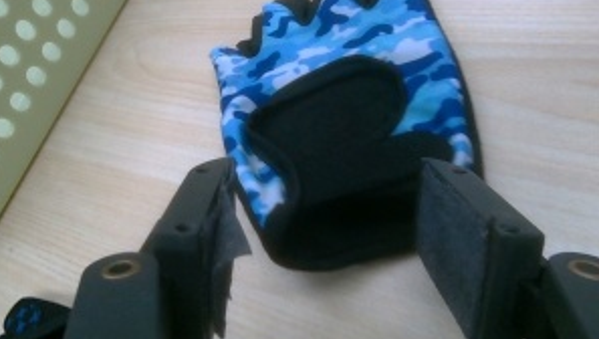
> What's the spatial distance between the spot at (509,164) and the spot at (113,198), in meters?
roughly 0.154 metres
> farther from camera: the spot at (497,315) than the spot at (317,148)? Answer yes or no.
no
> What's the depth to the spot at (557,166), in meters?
Depth: 0.130 metres.
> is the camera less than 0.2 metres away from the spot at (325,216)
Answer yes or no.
yes
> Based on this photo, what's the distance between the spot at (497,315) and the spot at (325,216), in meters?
0.062 metres or so.
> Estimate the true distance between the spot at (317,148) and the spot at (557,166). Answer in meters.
approx 0.071 metres
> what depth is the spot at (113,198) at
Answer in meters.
The camera is 0.187 metres from the spot at (113,198).
